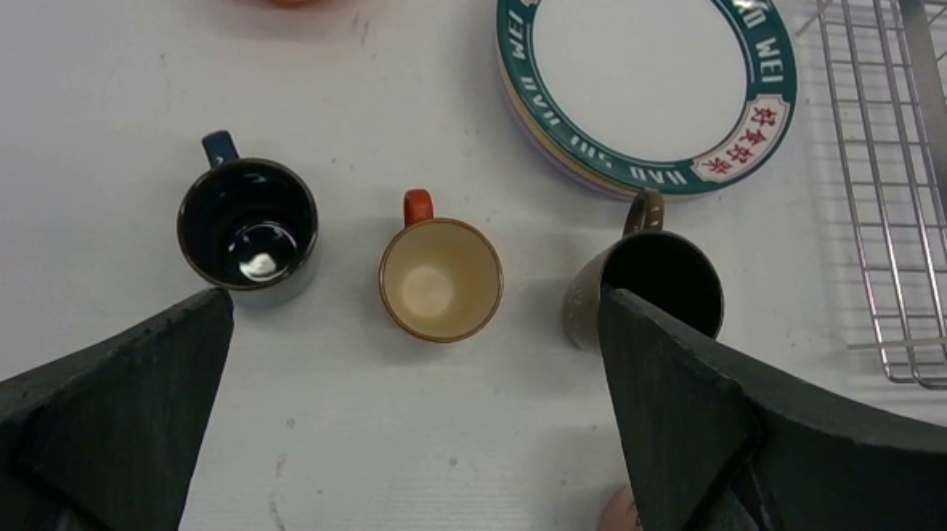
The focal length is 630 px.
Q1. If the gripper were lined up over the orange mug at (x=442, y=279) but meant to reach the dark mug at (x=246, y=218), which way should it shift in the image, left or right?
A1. left

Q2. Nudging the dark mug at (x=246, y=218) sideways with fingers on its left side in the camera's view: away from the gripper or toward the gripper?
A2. toward the gripper

